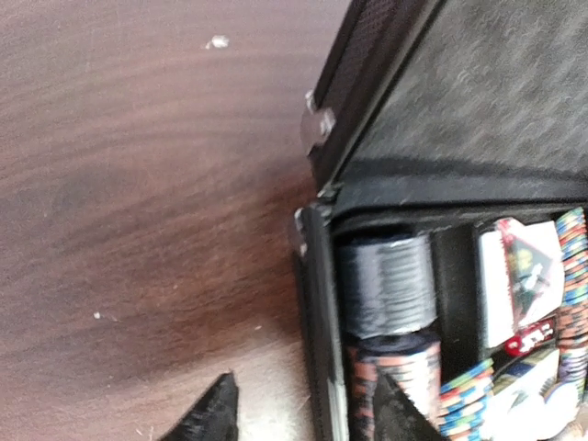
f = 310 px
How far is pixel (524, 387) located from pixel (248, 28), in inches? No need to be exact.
Around 11 in.
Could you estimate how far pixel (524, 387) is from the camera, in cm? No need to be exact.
Around 15 cm.
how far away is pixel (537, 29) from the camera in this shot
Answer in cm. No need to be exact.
Around 7 cm.
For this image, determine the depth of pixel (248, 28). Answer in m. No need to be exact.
Around 0.14 m.
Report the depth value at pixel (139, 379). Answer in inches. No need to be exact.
Around 4 in.
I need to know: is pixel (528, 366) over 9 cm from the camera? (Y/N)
Y.
